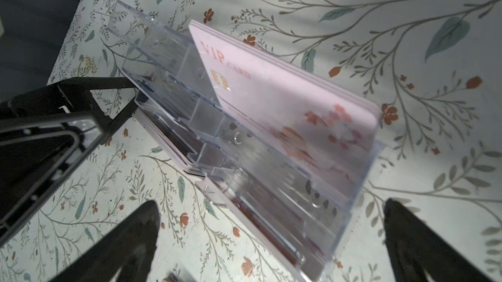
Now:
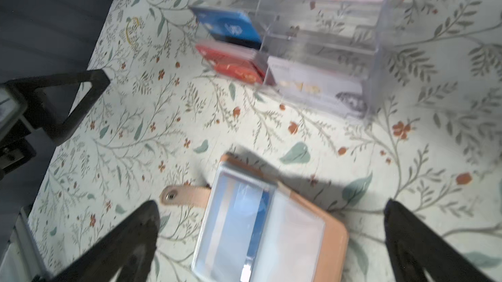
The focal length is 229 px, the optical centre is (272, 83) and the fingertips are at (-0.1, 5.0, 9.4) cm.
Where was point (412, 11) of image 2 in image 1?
[405, 141]
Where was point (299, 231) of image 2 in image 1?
out of view
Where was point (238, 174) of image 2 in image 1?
out of view
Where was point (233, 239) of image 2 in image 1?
out of view
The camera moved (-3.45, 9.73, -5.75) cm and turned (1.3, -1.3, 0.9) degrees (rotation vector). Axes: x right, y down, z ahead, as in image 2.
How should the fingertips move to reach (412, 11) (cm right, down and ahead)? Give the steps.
Match in image 1: (405, 141)
Lens distortion: small
Without the rotation = (405, 141) rotated by (-1.3, 1.3, -0.9) degrees = (414, 145)
Shift in y = 145 − 11 = 134 px
Pixels from centre = 145 − 83 = 62 px
Depth = (focal length × move down − pixels from centre × move ahead) / shift = (229 × 9.73 − 62 × (-5.75)) / 134 = (2228.17 − (-356.5)) / 134 = 2584.67 / 134 = 19.3 cm
Right of the camera ≈ 11.9 cm
Down from the camera ≈ -5.7 cm
From the fingertips = (right, down, depth) − fingertips = (11.9, -5.7, 19.3) − (-0.1, 5.0, 9.4) = (12.0, -10.7, 9.9) cm
Between the fingers? no
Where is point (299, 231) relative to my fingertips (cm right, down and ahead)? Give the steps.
Match in image 1: out of view, so can't triangulate
Estimated depth ≈ 18.2 cm
Right of the camera ≈ 2.2 cm
Down from the camera ≈ 11.1 cm
From the fingertips = (right, down, depth) − fingertips = (2.2, 11.1, 18.2) − (-0.1, 5.0, 9.4) = (2.3, 6.1, 8.8) cm
Between the fingers? no
